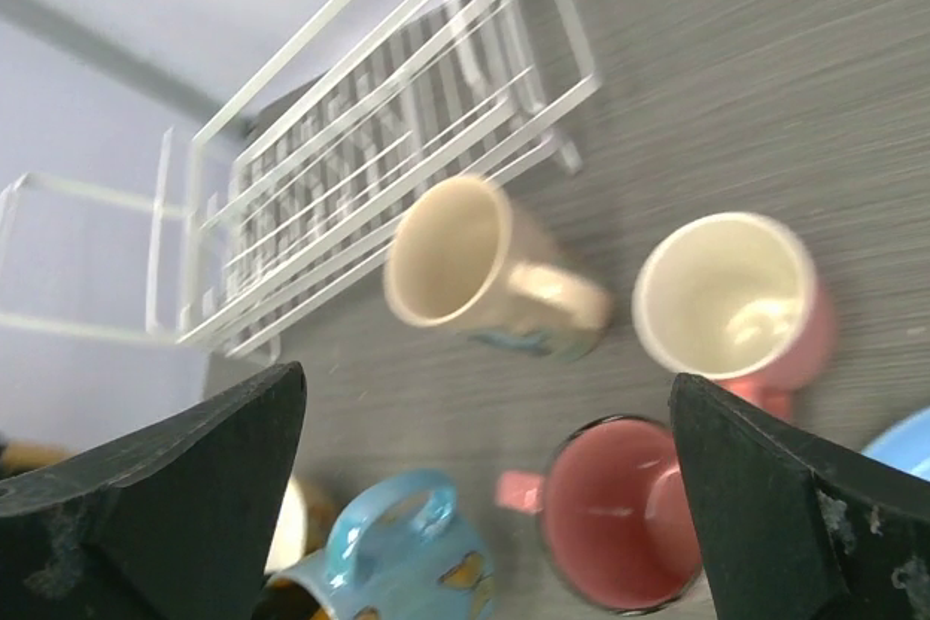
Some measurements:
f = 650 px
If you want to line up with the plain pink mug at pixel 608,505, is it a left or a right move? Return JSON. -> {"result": "right"}
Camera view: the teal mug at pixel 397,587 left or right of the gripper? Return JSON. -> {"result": "left"}
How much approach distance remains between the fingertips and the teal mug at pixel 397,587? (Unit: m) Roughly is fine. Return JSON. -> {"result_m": 0.02}
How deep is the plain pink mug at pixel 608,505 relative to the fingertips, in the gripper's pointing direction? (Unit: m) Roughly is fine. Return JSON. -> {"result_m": 0.06}
